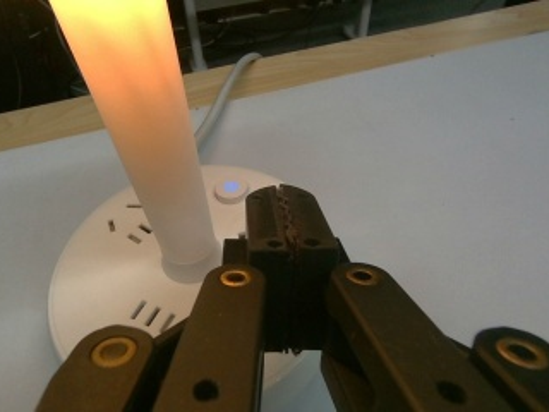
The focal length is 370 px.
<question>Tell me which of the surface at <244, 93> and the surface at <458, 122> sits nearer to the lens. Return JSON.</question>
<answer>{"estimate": "surface at <458, 122>"}</answer>
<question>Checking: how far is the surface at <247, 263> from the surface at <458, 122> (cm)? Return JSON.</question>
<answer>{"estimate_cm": 22.2}</answer>
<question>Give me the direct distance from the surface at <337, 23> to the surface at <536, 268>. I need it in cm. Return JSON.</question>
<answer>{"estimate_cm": 174.7}</answer>
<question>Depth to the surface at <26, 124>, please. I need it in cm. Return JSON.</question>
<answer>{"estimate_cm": 30.8}</answer>
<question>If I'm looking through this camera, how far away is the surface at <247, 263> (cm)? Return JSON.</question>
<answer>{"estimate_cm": 8.2}</answer>
